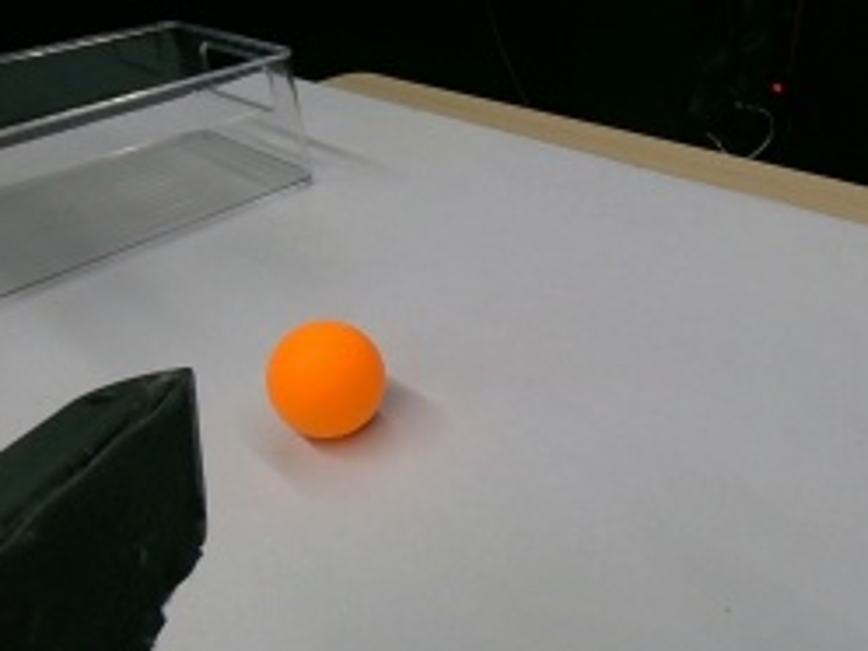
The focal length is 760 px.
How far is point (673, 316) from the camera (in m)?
0.317
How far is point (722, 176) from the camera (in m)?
0.466
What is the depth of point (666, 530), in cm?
22.5
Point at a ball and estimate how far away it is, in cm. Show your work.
Location: (327, 379)
Opposite edges: (284, 338), (370, 425)
Size in pixels = √((370 - 284)² + (425 - 338)²) = 122 px
True size ≈ 4.1 cm
Depth = focal length × true size / size in pixels = 760 × 4.1 / 122 = 25.5 cm
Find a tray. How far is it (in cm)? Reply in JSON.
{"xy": [19, 82], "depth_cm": 44.3}
